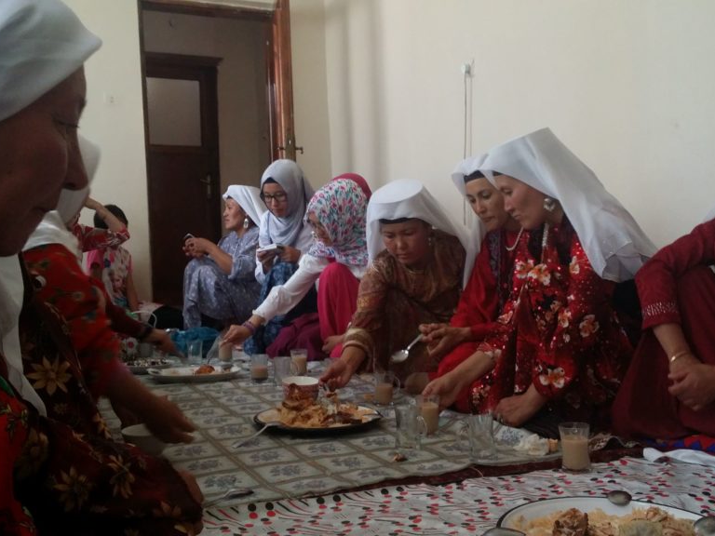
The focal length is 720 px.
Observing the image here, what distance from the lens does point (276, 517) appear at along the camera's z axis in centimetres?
153

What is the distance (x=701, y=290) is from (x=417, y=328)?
4.17ft

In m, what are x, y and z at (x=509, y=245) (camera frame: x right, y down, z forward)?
(0.55, -0.08, 2.61)

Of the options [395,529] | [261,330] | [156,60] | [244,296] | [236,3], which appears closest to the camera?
[395,529]

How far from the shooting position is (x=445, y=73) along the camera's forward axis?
410 centimetres

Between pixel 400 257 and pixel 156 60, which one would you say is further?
pixel 156 60

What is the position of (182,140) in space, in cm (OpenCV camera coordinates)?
(-186, -135, 778)

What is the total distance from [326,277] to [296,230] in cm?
91

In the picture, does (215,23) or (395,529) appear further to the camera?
(215,23)

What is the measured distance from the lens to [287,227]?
459 centimetres

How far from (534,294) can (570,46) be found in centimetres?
134

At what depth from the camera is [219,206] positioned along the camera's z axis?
778 centimetres

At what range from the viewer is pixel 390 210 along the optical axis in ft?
9.65

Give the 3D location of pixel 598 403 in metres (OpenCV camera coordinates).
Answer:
(0.74, 0.42, 2.21)

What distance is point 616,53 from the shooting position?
2.79 m

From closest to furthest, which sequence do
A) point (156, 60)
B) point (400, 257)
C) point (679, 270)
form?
point (679, 270), point (400, 257), point (156, 60)

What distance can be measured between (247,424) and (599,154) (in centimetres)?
175

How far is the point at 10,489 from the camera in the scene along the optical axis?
654 mm

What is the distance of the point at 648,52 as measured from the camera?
2639mm

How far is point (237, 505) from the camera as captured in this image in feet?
5.13

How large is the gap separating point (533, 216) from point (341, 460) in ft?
3.39

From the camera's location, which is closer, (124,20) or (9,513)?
(9,513)

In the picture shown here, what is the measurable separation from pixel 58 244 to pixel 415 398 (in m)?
1.05
